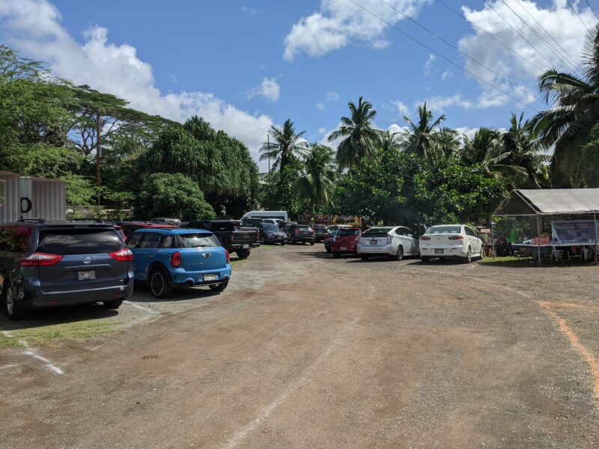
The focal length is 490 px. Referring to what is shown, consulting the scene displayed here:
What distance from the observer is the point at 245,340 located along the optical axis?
7.17 metres

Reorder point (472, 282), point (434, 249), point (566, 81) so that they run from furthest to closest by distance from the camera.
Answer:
point (566, 81) → point (434, 249) → point (472, 282)

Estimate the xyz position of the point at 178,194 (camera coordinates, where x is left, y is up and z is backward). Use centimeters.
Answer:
(883, 216, -3553)

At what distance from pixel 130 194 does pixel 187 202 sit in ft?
15.9

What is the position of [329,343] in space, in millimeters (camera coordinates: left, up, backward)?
(-435, -1704, -6988)

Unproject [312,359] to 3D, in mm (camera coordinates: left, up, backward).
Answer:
(-166, -1712, -6164)

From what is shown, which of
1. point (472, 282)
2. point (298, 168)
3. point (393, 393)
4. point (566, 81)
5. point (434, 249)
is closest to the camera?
point (393, 393)

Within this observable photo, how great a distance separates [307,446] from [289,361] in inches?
90.6

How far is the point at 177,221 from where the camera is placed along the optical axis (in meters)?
25.2

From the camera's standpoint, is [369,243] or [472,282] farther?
[369,243]

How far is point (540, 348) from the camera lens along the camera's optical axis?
256 inches

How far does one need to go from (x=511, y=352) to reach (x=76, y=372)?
5.46m

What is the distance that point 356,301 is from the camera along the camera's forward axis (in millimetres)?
10711

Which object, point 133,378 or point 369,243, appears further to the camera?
point 369,243

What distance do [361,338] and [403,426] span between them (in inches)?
122

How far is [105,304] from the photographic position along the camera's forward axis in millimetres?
10047

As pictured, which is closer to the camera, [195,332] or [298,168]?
[195,332]

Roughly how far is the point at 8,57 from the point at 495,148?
1457 inches

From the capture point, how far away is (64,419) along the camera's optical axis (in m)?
4.39

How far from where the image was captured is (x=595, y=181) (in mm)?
24516

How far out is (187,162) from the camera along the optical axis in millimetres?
41438

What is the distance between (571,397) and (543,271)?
12342 millimetres

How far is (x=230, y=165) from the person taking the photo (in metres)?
47.0
